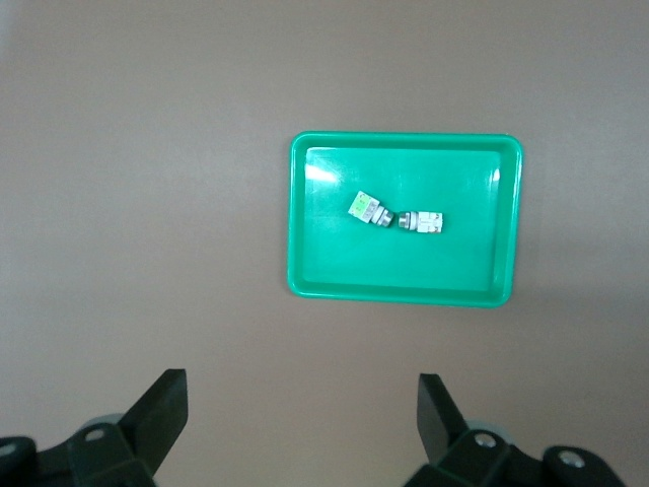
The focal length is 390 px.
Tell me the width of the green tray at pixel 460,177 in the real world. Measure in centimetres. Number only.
33.6

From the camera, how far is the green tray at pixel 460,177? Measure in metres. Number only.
0.589

